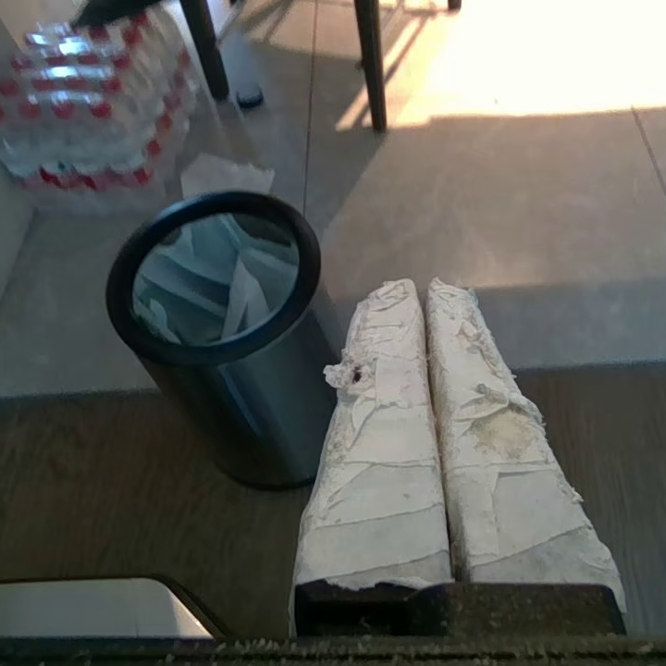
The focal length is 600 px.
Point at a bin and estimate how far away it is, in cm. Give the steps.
Location: (240, 394)
Edge pixels: (137, 357), (321, 329)
Size in the image = sqrt((321 - 137)**2 + (357 - 329)**2) = 186 px
Actual size ~ 16.6 cm
Distance from the camera = focal length * actual size / size in the image = 600 * 16.6 / 186 = 53.5 cm
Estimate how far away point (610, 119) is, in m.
1.082
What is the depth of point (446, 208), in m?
1.009
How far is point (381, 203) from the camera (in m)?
1.028
